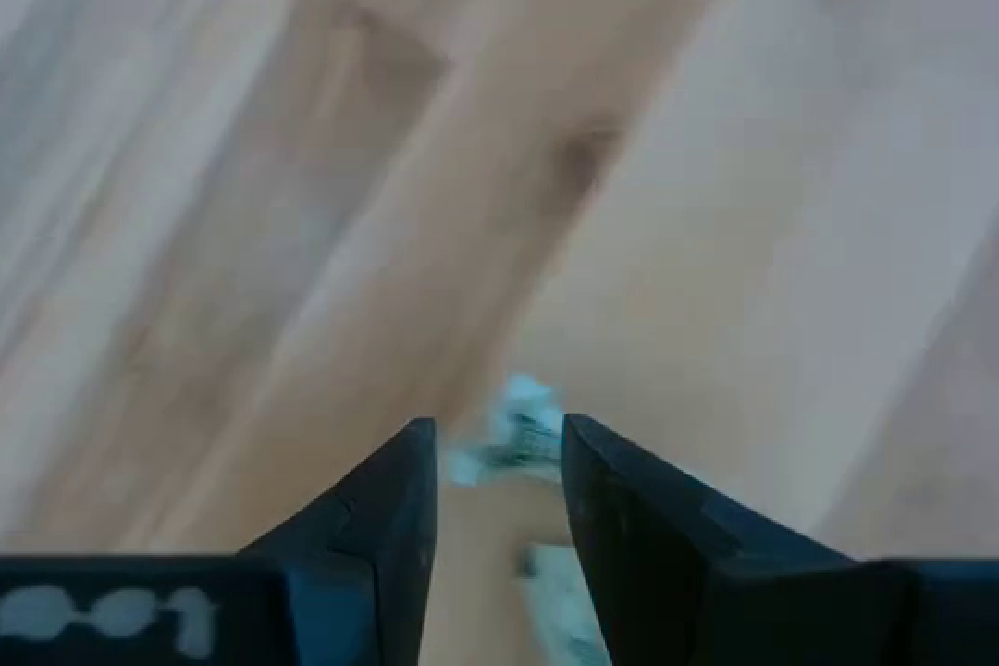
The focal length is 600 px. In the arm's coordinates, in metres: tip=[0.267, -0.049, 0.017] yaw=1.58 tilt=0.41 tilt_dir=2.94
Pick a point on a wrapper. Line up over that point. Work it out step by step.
Wrapper: pixel (507, 435)
Where the gripper would land: (484, 429)
Offset right in the picture ≈ 0.005 m
Offset up in the picture ≈ -0.002 m
Picture right, in the arm's axes = (cos(yaw), sin(yaw)) = (cos(1.58), sin(1.58)) = (-0.009, 1.000)
Picture up, in the arm's axes = (-sin(yaw), cos(yaw)) = (-1.000, -0.009)
Move = offset right × picture right + offset up × picture up = 0.005 × (-0.009, 1.000) + (-0.002) × (-1.000, -0.009) = (0.002, 0.005) m
Goal = tip + move = (0.267, -0.049) + (0.002, 0.005) = (0.269, -0.044) m
Distance to move = √(0.002² + 0.005²) = 0.005 m
Lined up before the move (within 0.02 m)? 0.005 < 0.02, so yes
